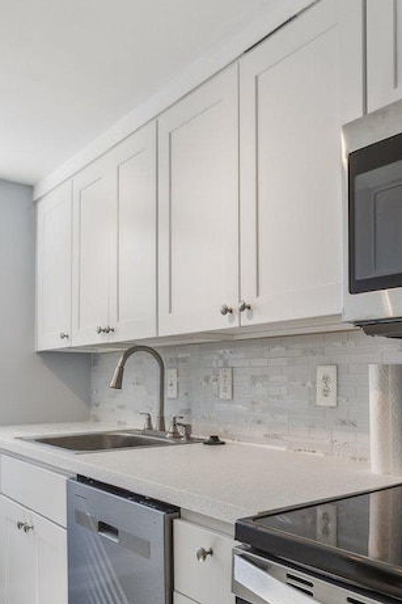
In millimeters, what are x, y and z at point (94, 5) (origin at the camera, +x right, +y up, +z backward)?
(-291, 842, -1906)

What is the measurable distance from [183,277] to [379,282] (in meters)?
0.97

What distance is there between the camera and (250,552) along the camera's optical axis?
1063 mm

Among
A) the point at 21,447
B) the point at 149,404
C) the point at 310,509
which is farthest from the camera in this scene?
the point at 149,404

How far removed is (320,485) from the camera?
4.51 feet

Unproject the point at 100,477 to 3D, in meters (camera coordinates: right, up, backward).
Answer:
(-0.29, -0.52, -1.72)

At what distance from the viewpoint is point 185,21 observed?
76.5 inches

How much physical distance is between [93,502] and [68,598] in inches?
15.7

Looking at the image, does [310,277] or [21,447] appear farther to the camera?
[21,447]

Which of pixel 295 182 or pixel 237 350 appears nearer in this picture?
pixel 295 182

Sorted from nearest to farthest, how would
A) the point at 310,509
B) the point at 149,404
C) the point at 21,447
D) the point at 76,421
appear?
the point at 310,509, the point at 21,447, the point at 149,404, the point at 76,421

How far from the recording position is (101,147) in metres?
2.75

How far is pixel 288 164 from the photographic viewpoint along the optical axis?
5.44 ft

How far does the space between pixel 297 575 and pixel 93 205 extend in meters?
2.17

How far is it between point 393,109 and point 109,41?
116 cm

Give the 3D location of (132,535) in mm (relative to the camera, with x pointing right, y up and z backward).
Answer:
(-174, -606, -1502)

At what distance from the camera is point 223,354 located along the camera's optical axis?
7.94ft

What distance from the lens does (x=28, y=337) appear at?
11.2 ft

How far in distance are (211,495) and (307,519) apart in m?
0.28

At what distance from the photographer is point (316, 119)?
1.58 m

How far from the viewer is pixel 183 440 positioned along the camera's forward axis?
2.35 m

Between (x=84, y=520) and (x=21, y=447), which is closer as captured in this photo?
(x=84, y=520)

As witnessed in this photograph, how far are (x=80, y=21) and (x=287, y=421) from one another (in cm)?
142
